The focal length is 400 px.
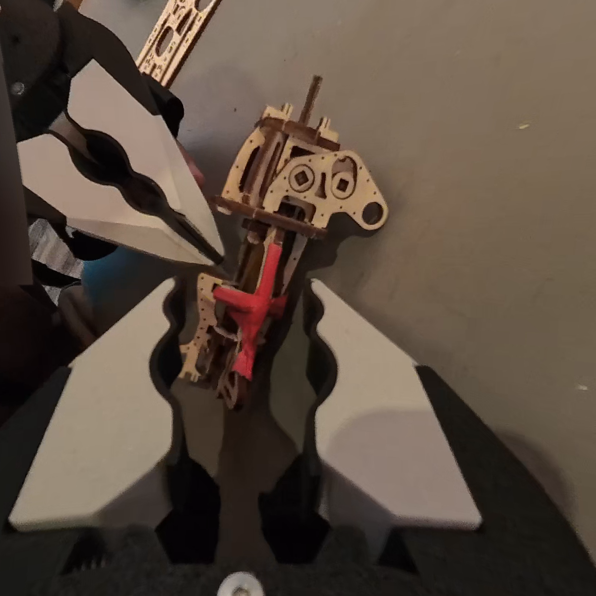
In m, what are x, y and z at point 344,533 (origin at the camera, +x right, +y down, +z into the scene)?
(0.006, 0.035, 0.059)

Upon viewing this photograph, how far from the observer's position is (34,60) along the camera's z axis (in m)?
0.165

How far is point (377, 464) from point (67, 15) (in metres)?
0.217

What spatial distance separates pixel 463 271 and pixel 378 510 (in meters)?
0.091

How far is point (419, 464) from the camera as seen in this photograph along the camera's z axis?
72 mm

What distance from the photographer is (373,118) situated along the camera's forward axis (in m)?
0.176

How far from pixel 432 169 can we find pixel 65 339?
293mm

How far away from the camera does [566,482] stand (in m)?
0.104

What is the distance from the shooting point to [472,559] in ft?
0.192

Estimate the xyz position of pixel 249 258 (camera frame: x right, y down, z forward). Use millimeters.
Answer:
(-20, -14, 150)

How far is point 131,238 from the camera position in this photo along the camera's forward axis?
158 millimetres

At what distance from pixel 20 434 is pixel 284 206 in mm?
110

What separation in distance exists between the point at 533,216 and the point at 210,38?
0.265m

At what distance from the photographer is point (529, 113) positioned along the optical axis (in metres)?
0.137

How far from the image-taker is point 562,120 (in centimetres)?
13.1

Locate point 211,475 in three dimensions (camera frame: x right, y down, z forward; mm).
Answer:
(-41, 82, 174)

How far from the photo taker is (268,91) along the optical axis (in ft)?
0.752
